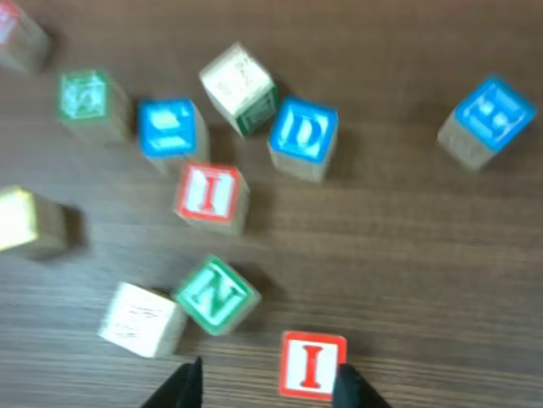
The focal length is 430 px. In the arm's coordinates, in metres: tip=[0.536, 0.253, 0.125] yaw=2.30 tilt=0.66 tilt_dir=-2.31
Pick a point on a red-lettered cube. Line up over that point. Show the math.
Red-lettered cube: pixel (313, 356)
Going straight down, the gripper lands at: (287, 354)
Gap right in the picture ≈ 0.012 m
Gap up in the picture ≈ -0.001 m
Picture right, in the arm's axes = (cos(yaw), sin(yaw)) = (cos(2.30), sin(2.30)) = (-0.666, 0.746)
Picture up, in the arm's axes = (-sin(yaw), cos(yaw)) = (-0.746, -0.666)
Move = gap right × picture right + gap up × picture up = 0.012 × (-0.666, 0.746) + (-0.001) × (-0.746, -0.666) = (-0.007, 0.010) m
Target = tip + move = (0.536, 0.253) + (-0.007, 0.010) = (0.529, 0.263) m
Distance to move = √((-0.007)² + 0.010²) = 0.012 m
Lined up already (within 0.02 m)? 0.012 < 0.02, so yes
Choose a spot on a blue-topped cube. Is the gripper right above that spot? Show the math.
Blue-topped cube: pixel (304, 131)
Going straight down, the gripper lands at: (287, 354)
Gap right in the picture ≈ 0.009 m
Gap up in the picture ≈ 0.112 m
Picture right, in the arm's axes = (cos(yaw), sin(yaw)) = (cos(2.30), sin(2.30)) = (-0.666, 0.746)
Picture up, in the arm's axes = (-sin(yaw), cos(yaw)) = (-0.746, -0.666)
Move = gap right × picture right + gap up × picture up = 0.009 × (-0.666, 0.746) + 0.112 × (-0.746, -0.666) = (-0.090, -0.068) m
Target = tip + move = (0.536, 0.253) + (-0.090, -0.068) = (0.446, 0.185) m
Distance to move = √((-0.090)² + (-0.068)²) = 0.113 m
Lined up (within 0.02 m)? 0.113 ≥ 0.02, so no
